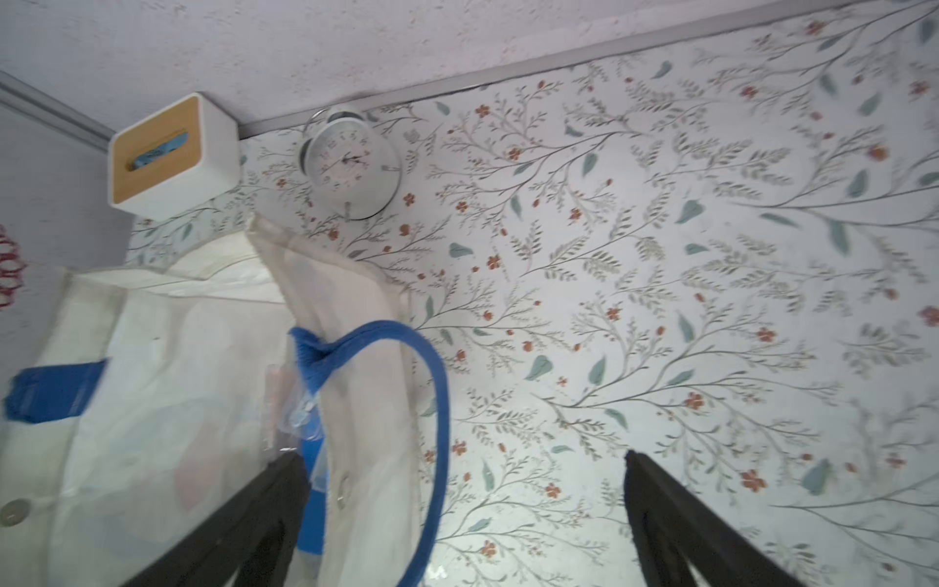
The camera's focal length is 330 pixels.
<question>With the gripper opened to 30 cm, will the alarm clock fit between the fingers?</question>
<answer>Yes.</answer>
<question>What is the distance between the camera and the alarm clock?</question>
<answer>The alarm clock sits 41.9 cm from the camera.</answer>
